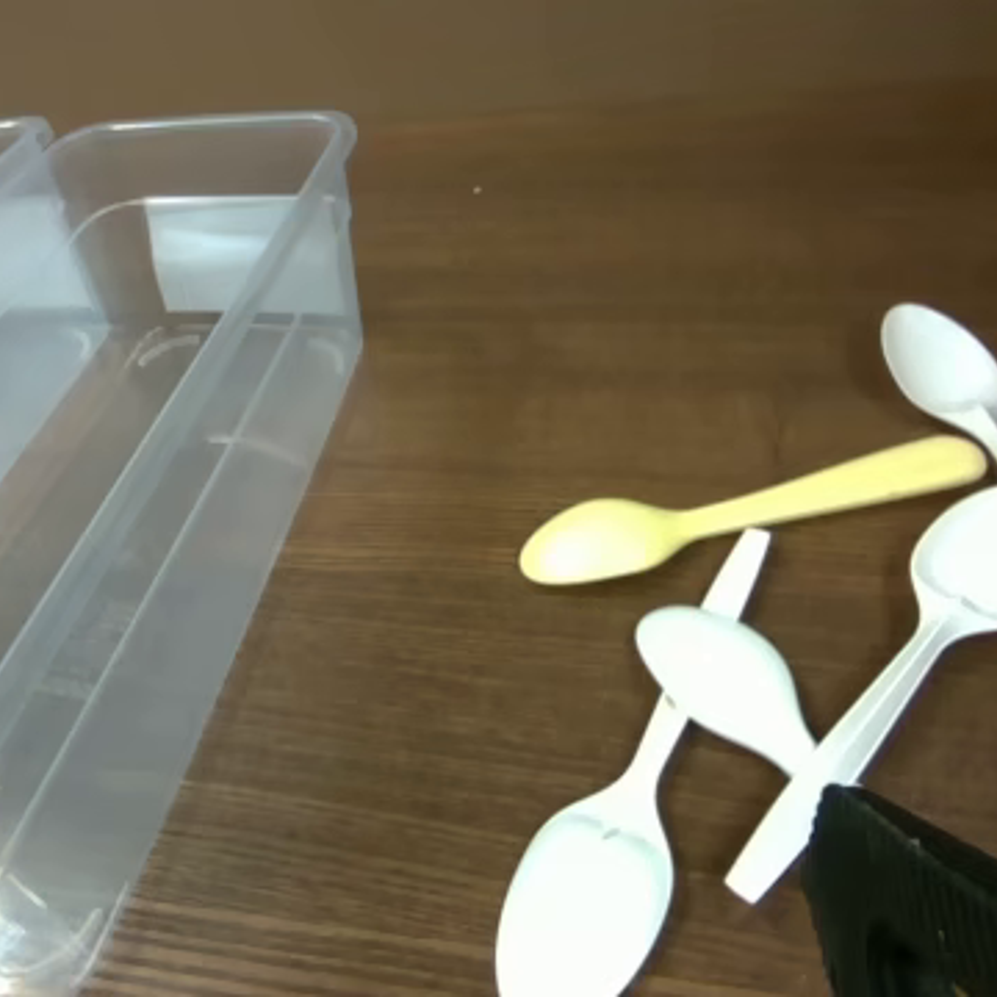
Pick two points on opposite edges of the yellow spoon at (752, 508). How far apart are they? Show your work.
Real size: about 15.7 cm
Opposite edges: (521, 555), (985, 462)
Apparent size = sqrt((985 - 521)^2 + (555 - 462)^2) = 473 px
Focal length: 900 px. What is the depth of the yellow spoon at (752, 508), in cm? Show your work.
Depth = focal length * real size / apparent size = 900 * 15.7 / 473 = 29.9 cm
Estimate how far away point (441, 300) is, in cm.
42.2
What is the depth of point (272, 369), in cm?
29.9
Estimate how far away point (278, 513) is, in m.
0.318
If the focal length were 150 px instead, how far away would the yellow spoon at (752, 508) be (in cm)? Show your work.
Depth = focal length * real size / apparent size = 150 * 15.7 / 473 = 5.0 cm
